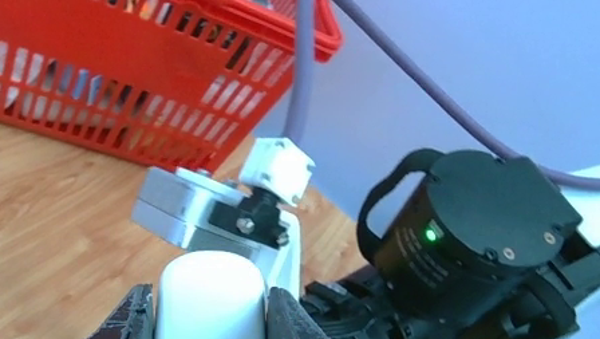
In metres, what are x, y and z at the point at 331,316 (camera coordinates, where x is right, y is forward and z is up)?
(0.014, 0.259, -0.066)

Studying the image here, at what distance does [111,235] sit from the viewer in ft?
1.858

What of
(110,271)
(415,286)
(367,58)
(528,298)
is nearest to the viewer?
(415,286)

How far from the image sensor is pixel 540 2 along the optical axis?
27.72 inches

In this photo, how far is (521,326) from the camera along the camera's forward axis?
30.0cm

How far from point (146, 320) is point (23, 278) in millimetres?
425

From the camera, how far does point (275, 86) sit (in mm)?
601

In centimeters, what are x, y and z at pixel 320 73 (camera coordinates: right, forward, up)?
(2.5, 83.0, 13.1)

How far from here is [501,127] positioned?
76.4 centimetres

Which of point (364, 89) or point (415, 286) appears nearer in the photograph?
point (415, 286)

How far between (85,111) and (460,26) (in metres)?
0.451

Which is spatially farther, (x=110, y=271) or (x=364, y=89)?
(x=364, y=89)

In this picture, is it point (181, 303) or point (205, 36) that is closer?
point (181, 303)

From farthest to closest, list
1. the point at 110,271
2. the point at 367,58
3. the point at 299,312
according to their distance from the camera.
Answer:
the point at 367,58 > the point at 110,271 > the point at 299,312

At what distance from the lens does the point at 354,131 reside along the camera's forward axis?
841 millimetres

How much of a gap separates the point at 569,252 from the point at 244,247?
0.191 metres

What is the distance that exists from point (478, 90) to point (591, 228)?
1.495ft

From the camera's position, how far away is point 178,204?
0.206 metres

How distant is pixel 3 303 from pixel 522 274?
1.328 feet

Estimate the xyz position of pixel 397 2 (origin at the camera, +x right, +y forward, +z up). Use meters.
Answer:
(0.115, 0.762, 0.204)

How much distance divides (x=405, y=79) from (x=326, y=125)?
128 millimetres

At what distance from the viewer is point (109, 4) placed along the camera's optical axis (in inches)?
19.79

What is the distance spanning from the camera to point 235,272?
0.137 m
